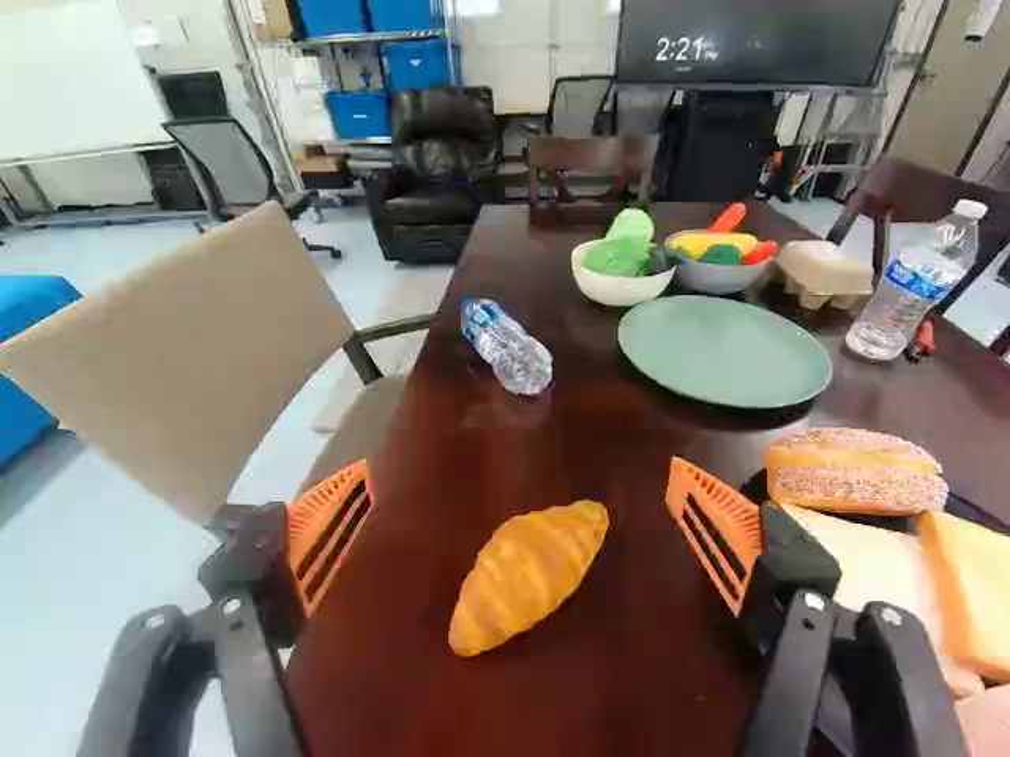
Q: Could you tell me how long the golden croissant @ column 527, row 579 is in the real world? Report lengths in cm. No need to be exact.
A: approximately 14 centimetres
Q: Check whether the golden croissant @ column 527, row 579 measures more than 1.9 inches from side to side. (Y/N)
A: Y
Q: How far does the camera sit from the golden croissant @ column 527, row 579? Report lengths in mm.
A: approximately 240 millimetres
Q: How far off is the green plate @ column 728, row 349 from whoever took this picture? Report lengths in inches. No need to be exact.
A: approximately 20 inches
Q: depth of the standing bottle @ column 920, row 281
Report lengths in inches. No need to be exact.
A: approximately 16 inches
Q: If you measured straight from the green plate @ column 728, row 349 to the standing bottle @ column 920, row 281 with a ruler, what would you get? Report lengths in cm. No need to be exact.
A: approximately 21 centimetres
